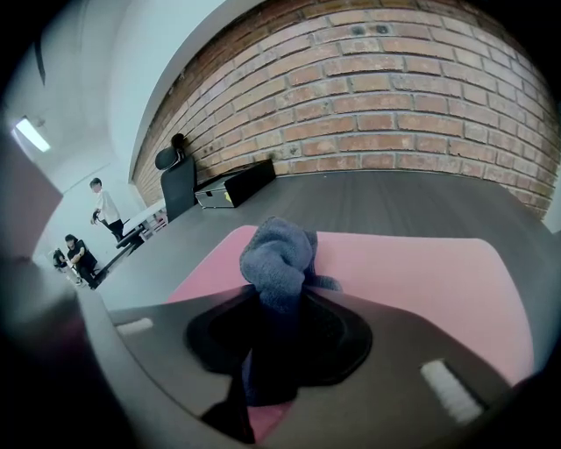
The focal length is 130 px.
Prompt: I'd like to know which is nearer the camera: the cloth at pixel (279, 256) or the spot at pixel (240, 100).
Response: From the camera's viewpoint, the closer of the cloth at pixel (279, 256) and the spot at pixel (240, 100) is the cloth at pixel (279, 256).

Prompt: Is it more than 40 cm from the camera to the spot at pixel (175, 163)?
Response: yes

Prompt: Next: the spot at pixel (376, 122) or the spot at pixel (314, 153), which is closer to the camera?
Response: Looking at the spot at pixel (376, 122) and the spot at pixel (314, 153), the camera sits closer to the spot at pixel (376, 122).

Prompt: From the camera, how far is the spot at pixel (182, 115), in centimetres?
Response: The spot at pixel (182, 115) has a depth from the camera of 54.1 cm.

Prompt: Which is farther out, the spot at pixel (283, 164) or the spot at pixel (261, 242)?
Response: Depth comparison of the spot at pixel (283, 164) and the spot at pixel (261, 242): the farther is the spot at pixel (283, 164).

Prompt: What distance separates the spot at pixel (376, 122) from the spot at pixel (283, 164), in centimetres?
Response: The segment joining the spot at pixel (376, 122) and the spot at pixel (283, 164) has a length of 34.7 cm.

